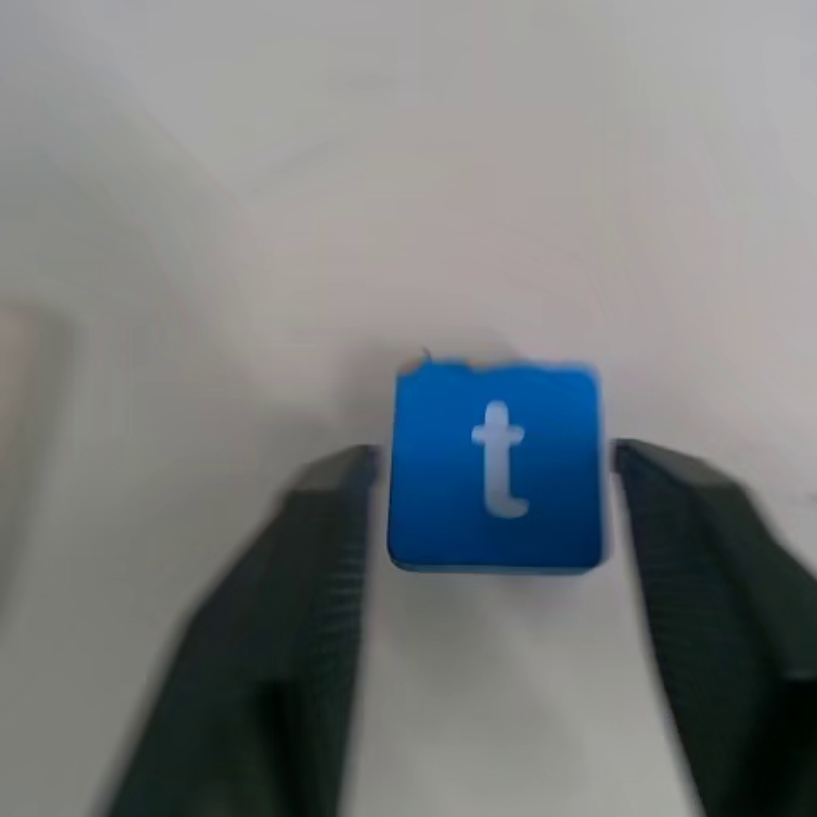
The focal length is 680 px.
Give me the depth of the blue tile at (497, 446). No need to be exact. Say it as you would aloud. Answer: Ten centimetres
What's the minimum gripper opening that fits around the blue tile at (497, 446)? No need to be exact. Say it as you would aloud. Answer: Three centimetres
